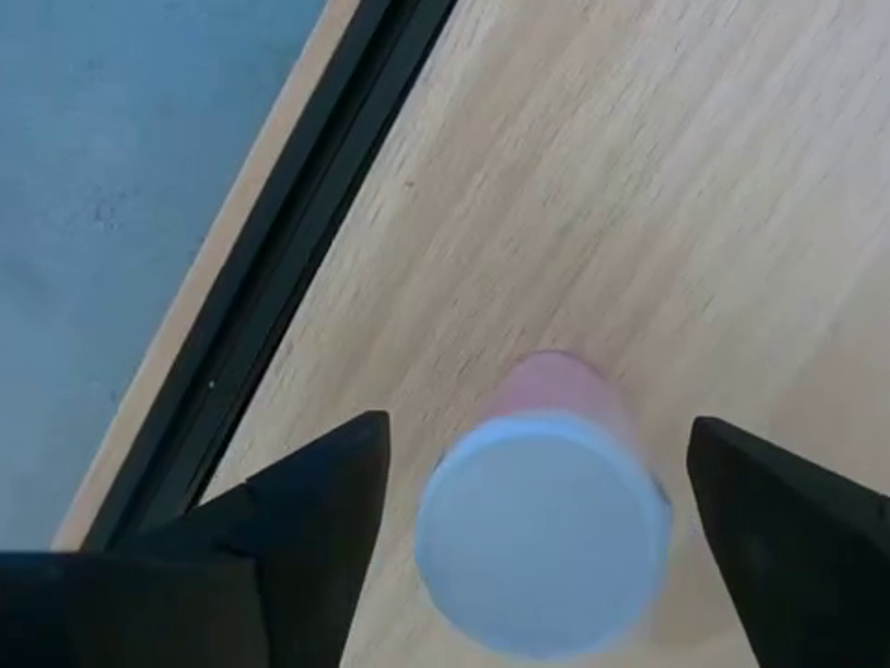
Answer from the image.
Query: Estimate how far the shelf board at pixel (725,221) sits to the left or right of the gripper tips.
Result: 3.6 centimetres right
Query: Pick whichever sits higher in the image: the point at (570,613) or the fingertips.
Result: the fingertips
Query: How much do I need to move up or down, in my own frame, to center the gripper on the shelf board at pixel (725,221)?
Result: 3.7 centimetres up
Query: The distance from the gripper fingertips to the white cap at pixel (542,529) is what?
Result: approximately 4.6 centimetres
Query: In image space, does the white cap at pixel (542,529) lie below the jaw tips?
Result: yes
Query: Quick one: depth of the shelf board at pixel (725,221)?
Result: approximately 11.5 centimetres
